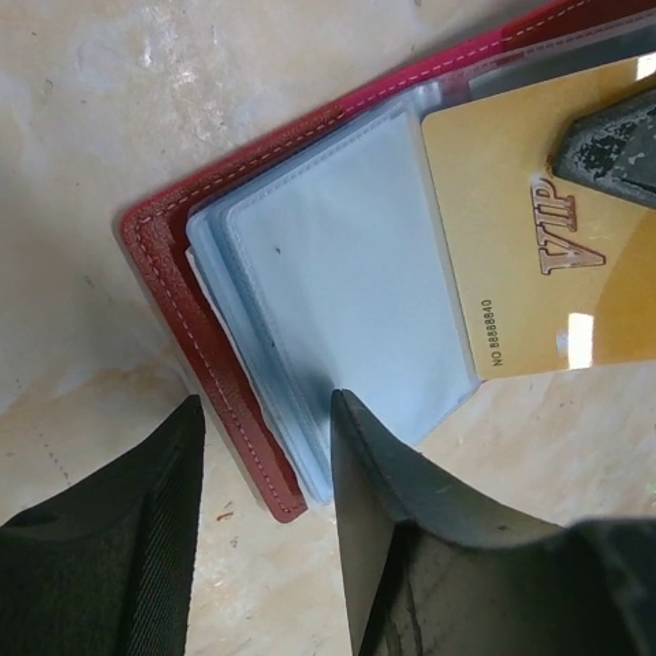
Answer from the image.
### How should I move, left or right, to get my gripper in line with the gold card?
Right.

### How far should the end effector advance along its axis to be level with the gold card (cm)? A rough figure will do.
3 centimetres.

